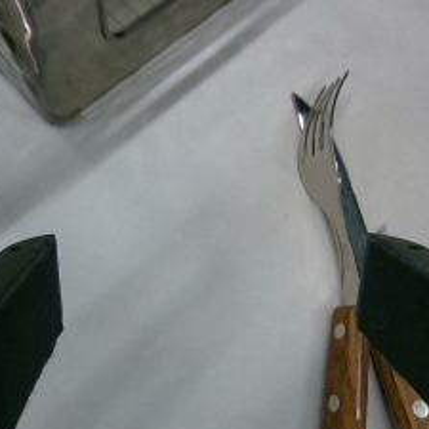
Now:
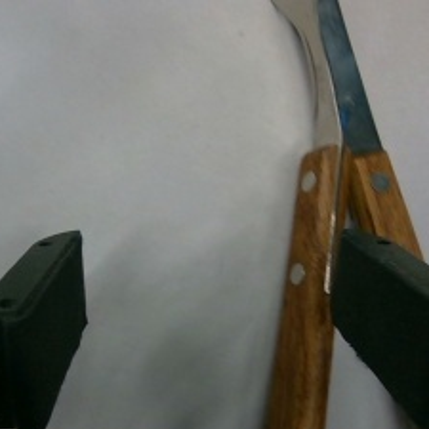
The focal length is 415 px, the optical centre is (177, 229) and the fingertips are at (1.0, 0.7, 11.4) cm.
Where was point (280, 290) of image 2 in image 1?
[320, 415]
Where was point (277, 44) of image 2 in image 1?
[312, 225]
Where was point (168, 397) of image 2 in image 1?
out of view
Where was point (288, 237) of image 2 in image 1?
[324, 372]
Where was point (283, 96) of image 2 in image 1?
[317, 262]
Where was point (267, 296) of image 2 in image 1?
[310, 419]
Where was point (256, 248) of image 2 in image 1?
[299, 379]
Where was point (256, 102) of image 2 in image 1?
[298, 266]
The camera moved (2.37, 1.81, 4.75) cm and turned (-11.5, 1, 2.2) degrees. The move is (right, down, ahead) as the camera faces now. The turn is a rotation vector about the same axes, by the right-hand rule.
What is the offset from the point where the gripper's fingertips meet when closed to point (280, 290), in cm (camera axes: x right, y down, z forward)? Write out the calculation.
Same point in image 1: (320, 415)
Lens distortion: small
With the camera's turn undone = (320, 415) rotated by (11.5, -1, -2.2) degrees = (308, 316)
Disparity in x = 308 - 280 = 28 px
Pixels from centre = 308 - 177 = 131 px
Depth = (focal length · move right - pixels from centre · move ahead) / disparity = (415 · 2.37 - 131 · 4.75) / 28 = (983.55 - 622.25) / 28 = 361.3 / 28 = 12.9 cm
Right of the camera = (x - centre x) · depth / focal length = (280 - 177) · 12.9 / 415 = 3.2 cm
Down from the camera = (y - centre y) · depth / focal length = (290 - 229) · 12.9 / 415 = 1.9 cm
Offset = (right, down, depth) - fingertips = (3.2, 1.9, 12.9) - (1.0, 0.7, 11.4) = (2.2, 1.2, 1.5) cm
Between the fingers? maybe
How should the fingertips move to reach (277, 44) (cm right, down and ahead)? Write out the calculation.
Same point in image 1: (312, 225)
Lens distortion: small
With the camera's turn undone = (312, 225) rotated by (11.5, -1, -2.2) degrees = (305, 135)
Disparity in y = 135 - 44 = 91 px
Pixels from centre = 135 - 229 = -94 px
Depth = (focal length · move down - pixels from centre · move ahead) / disparity = (415 · 1.81 - (-94) · 4.75) / 91 = (751.15 - (-446.5)) / 91 = 1197.65 / 91 = 13.2 cm
Right of the camera = (x - centre x) · depth / focal length = (277 - 177) · 13.2 / 415 = 3.2 cm
Down from the camera = (y - centre y) · depth / focal length = (44 - 229) · 13.2 / 415 = -5.9 cm
Offset = (right, down, depth) - fingertips = (3.2, -5.9, 13.2) - (1.0, 0.7, 11.4) = (2.2, -6.6, 1.8) cm
Between the fingers? no
